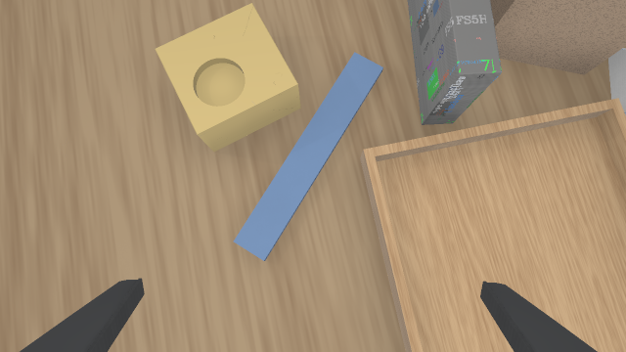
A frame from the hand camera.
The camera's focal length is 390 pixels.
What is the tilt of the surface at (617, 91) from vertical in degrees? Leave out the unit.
0

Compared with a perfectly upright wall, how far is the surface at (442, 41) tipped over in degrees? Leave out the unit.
0

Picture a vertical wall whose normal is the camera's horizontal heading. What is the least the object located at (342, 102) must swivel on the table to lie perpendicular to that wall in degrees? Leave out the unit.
36

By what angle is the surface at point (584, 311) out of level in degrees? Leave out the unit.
0

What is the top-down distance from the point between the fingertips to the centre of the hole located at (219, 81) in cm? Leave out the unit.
13

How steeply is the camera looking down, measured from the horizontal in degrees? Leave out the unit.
78

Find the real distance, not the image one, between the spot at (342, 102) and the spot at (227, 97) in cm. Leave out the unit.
8

